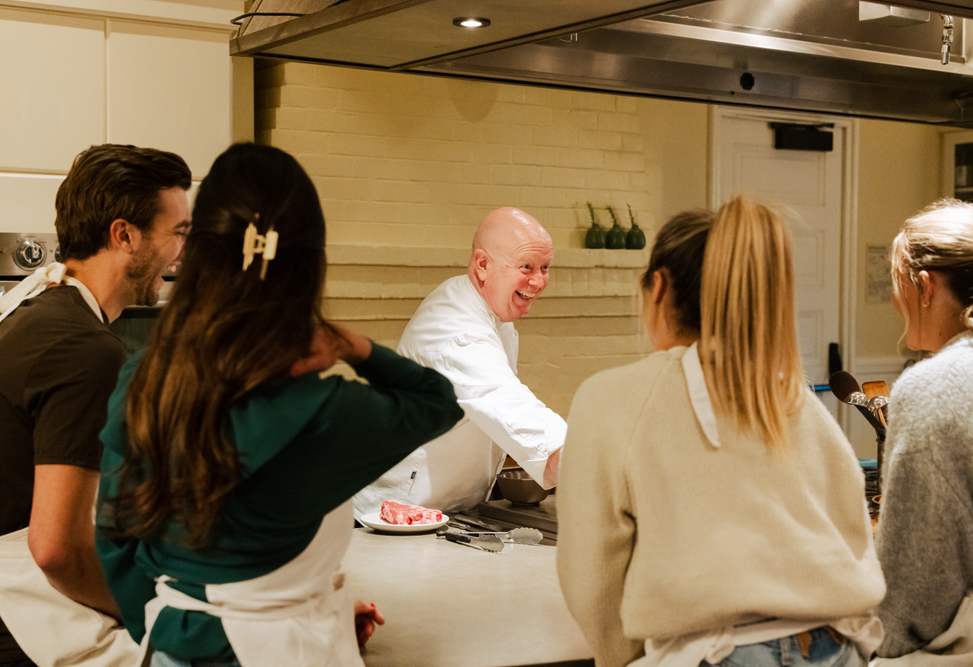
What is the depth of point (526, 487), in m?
2.453
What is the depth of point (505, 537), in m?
2.133
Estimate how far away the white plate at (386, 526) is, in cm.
219.5
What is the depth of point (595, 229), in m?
4.523
